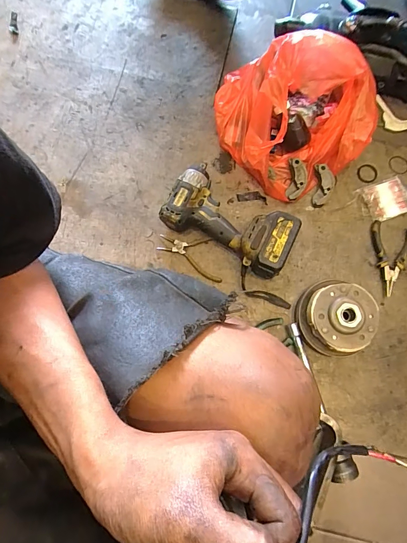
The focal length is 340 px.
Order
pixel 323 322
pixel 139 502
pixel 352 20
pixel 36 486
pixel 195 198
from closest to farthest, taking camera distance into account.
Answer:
1. pixel 139 502
2. pixel 36 486
3. pixel 323 322
4. pixel 195 198
5. pixel 352 20

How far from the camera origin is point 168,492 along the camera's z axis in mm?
164

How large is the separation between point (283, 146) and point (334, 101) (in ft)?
0.544

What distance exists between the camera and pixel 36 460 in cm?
35.6

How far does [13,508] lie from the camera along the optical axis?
298 mm

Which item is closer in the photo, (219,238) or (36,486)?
(36,486)

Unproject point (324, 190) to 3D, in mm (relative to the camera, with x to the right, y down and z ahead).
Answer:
(253, -170, 706)

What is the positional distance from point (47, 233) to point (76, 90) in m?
0.631

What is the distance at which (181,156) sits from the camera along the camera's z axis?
0.747 meters

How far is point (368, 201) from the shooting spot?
719mm

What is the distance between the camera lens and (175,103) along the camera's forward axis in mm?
769

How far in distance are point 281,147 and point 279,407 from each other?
24.29 inches

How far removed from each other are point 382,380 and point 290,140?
0.515 meters

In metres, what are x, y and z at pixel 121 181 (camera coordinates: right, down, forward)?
(-0.177, -0.192, 0.721)

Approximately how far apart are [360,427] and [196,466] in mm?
575

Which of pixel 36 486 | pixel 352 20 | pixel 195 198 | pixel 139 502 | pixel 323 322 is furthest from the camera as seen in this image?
pixel 352 20

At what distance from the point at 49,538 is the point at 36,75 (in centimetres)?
87.6

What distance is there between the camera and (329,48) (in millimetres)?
659

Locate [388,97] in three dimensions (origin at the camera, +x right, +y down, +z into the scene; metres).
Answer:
(0.428, -0.402, 0.779)

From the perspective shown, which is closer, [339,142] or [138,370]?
[138,370]

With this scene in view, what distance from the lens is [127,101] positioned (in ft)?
2.513

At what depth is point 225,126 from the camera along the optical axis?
0.727 m

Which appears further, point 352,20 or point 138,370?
point 352,20
